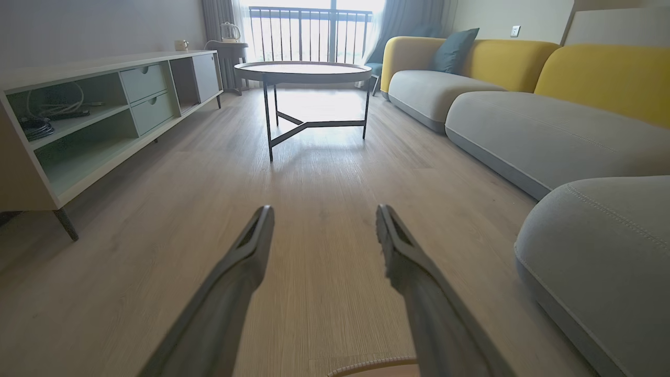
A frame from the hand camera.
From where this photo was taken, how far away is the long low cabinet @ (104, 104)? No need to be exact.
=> 110 centimetres
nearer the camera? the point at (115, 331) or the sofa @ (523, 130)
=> the point at (115, 331)
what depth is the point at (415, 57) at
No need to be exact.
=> 255 centimetres
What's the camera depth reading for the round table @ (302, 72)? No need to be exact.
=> 123 centimetres
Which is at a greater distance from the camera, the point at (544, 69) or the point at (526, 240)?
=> the point at (544, 69)
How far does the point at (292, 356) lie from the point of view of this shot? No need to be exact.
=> 55 centimetres
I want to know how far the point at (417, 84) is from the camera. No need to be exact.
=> 205 centimetres
